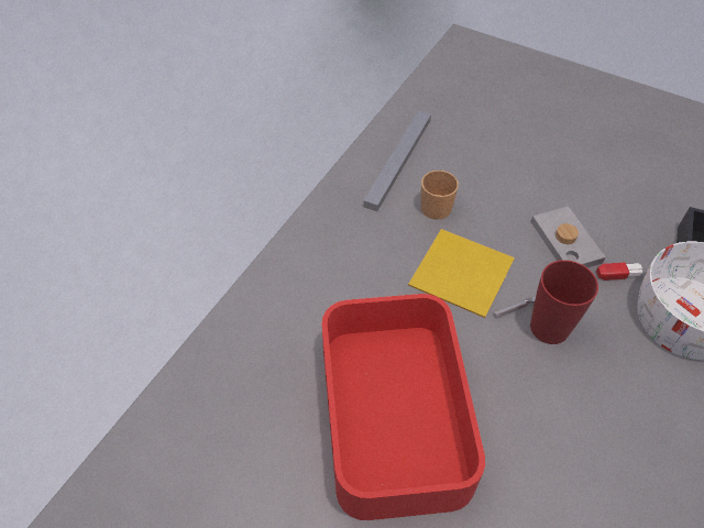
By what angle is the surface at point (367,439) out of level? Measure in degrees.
Roughly 0 degrees

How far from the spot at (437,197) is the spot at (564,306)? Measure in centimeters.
Roughly 19 cm

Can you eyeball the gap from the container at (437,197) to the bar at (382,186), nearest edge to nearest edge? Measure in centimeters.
Roughly 4 cm

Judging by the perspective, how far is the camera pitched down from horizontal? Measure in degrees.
Roughly 52 degrees

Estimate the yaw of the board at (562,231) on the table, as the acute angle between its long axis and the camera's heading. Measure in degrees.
Roughly 20 degrees

